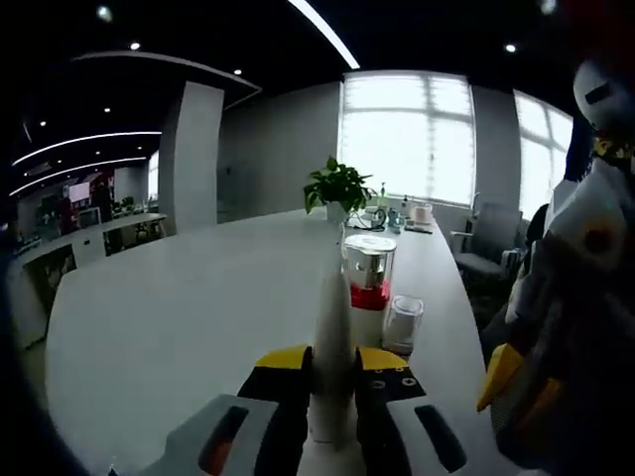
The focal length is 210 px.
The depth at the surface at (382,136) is 2.20m.
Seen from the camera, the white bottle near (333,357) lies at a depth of 0.09m.
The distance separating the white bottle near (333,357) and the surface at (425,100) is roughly 2.80m.
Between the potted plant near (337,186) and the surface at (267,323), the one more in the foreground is the surface at (267,323).
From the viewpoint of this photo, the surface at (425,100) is 1.83m away.
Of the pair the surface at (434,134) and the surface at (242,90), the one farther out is the surface at (242,90).
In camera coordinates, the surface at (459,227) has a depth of 2.11m.
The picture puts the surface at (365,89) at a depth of 2.08m.
